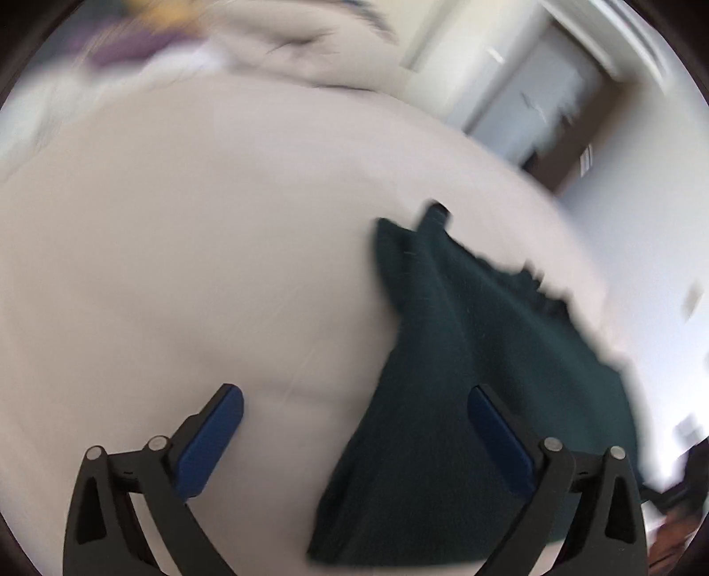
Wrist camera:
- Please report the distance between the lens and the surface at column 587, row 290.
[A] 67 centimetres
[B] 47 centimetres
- B
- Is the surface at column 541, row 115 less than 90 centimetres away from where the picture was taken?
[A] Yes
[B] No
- B
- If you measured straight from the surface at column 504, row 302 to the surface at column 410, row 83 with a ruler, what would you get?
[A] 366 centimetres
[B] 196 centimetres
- B
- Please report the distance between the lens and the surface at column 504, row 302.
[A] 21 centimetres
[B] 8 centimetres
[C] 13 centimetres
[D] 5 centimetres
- A
